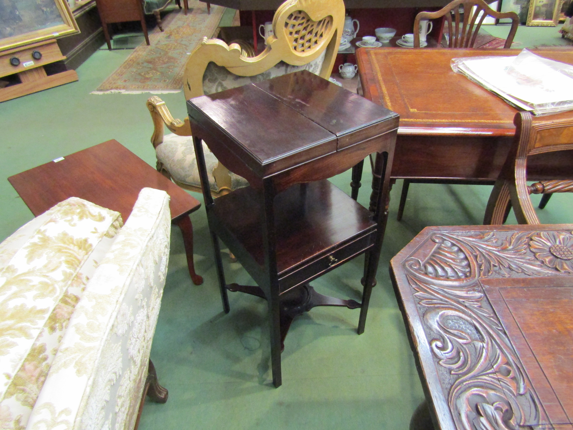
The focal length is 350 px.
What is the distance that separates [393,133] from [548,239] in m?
0.40

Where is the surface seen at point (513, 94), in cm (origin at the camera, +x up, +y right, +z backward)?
(40, 76, -118)

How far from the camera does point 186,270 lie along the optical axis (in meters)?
1.64

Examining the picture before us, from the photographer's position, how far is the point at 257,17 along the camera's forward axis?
116 inches

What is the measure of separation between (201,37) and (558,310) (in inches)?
170

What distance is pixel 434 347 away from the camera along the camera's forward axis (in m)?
0.54

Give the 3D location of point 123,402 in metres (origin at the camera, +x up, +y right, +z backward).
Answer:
(-0.37, -0.32, -0.70)

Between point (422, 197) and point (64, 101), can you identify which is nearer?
point (422, 197)

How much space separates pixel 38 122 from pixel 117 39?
204 centimetres

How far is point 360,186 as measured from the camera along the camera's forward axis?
4.80 feet

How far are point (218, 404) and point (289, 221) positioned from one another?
666mm

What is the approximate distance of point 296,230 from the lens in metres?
1.02

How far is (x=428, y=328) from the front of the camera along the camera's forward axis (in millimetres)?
570

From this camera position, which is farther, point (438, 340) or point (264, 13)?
point (264, 13)

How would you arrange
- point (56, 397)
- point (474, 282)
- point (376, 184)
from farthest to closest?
1. point (376, 184)
2. point (474, 282)
3. point (56, 397)

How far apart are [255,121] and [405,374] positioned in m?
1.01

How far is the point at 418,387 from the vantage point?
1.21m

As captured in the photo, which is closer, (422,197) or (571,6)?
(422,197)

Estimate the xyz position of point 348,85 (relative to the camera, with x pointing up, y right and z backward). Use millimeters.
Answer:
(1039, 502, -2846)

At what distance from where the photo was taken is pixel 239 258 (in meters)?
1.07

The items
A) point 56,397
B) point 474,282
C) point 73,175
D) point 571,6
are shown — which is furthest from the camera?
point 571,6

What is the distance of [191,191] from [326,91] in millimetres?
953

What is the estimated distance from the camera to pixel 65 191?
1346mm
